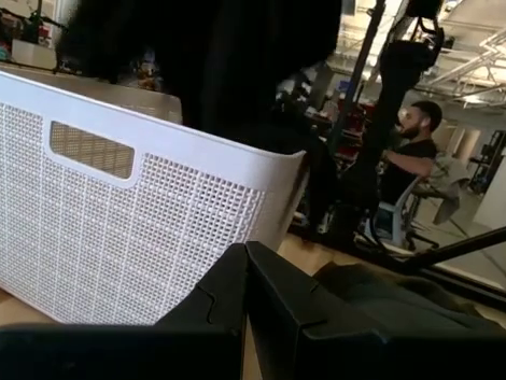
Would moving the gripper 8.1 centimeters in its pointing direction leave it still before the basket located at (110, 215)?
yes
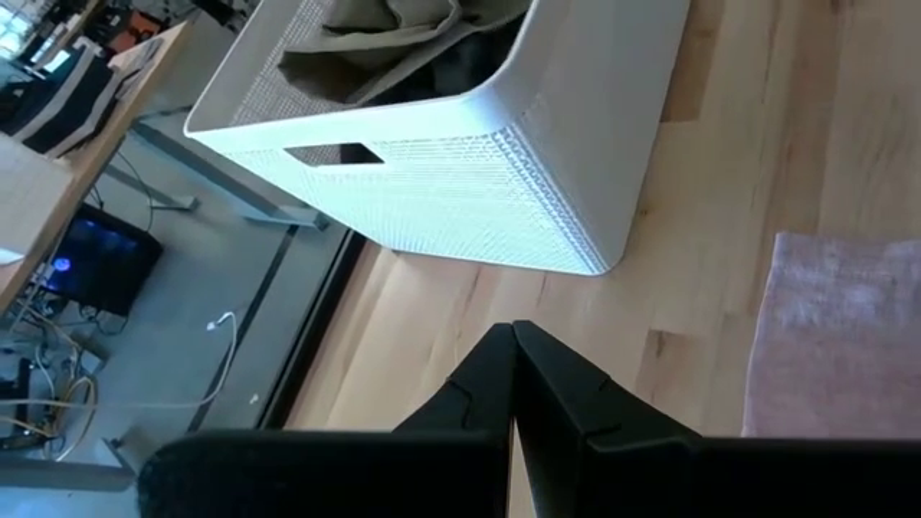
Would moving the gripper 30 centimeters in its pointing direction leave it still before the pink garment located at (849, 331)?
no
